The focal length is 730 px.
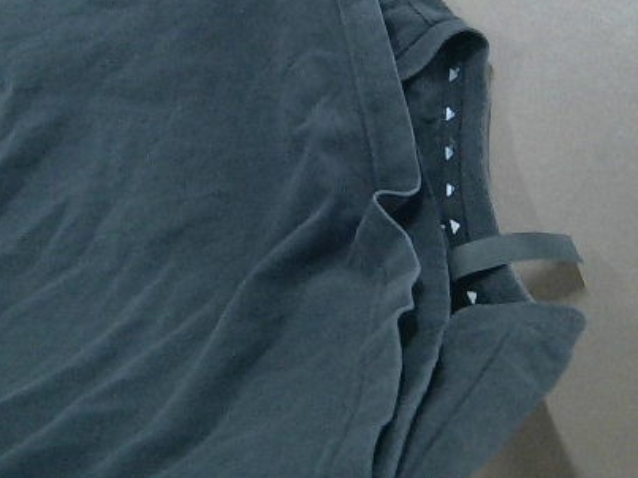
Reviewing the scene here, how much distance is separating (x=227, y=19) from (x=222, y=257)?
14.4 cm

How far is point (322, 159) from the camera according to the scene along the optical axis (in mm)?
355

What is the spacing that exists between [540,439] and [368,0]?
0.227 m

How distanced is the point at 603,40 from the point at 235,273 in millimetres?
204

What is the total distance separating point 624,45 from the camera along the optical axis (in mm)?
323

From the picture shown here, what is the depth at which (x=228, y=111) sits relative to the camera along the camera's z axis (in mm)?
393

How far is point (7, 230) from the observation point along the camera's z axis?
1.430 ft

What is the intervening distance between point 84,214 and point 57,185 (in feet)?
0.116

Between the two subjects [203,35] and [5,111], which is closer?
[203,35]

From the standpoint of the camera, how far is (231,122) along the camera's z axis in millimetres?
390

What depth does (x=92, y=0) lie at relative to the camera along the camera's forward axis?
0.471 metres

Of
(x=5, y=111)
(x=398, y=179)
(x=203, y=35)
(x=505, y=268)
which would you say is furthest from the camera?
(x=5, y=111)

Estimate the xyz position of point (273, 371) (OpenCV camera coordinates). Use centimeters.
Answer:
(-2.0, 5.8, 32.6)

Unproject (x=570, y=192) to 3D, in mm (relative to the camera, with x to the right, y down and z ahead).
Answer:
(108, -20, 313)

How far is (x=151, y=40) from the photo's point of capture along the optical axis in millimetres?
431

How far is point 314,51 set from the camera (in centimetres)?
38.3

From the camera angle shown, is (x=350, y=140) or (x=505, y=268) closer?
(x=505, y=268)

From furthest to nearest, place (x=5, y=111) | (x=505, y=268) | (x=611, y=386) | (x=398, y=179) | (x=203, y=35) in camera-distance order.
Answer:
(x=5, y=111) > (x=203, y=35) > (x=398, y=179) > (x=505, y=268) > (x=611, y=386)

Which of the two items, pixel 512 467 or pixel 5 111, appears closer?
pixel 512 467

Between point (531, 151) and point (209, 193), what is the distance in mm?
163

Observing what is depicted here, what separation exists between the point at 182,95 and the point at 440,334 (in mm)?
215

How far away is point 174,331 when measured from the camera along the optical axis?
362mm

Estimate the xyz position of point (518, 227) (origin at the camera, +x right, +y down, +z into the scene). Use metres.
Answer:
(0.087, -0.005, 0.318)
